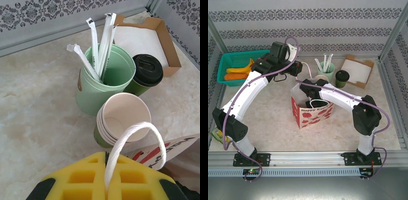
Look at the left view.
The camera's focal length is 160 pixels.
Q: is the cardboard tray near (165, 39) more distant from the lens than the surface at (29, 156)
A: Yes.
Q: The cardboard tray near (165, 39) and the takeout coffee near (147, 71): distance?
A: 10.6 in.
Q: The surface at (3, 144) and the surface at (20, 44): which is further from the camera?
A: The surface at (20, 44).
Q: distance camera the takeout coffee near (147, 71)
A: 14.8 in.
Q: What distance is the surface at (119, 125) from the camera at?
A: 15.0 in.
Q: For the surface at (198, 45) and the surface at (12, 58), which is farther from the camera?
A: The surface at (198, 45).
